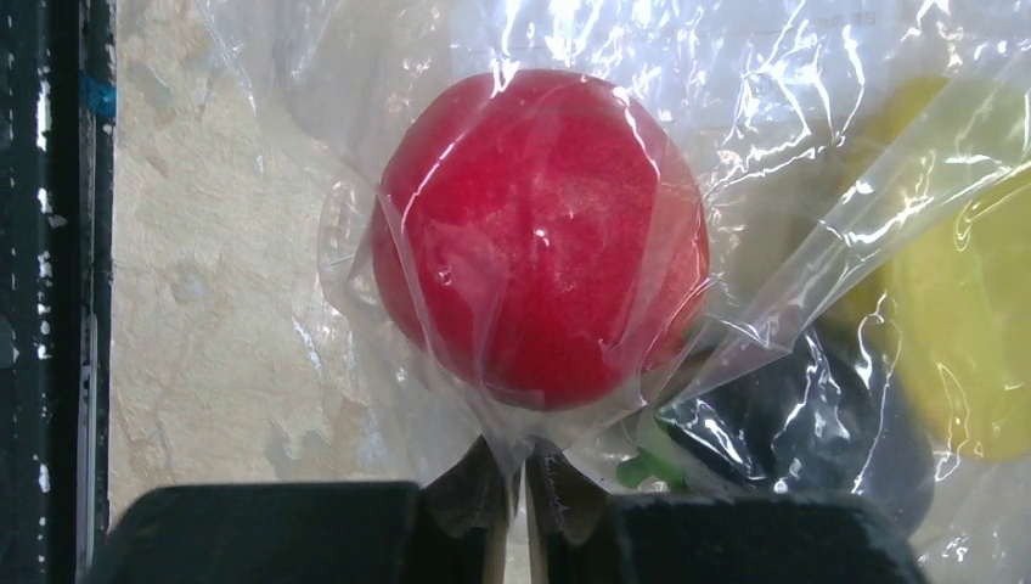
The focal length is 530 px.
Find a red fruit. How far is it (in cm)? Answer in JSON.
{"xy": [542, 200], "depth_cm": 10.1}
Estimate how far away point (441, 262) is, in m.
0.103
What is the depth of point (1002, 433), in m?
0.174
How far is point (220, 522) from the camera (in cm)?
3.2
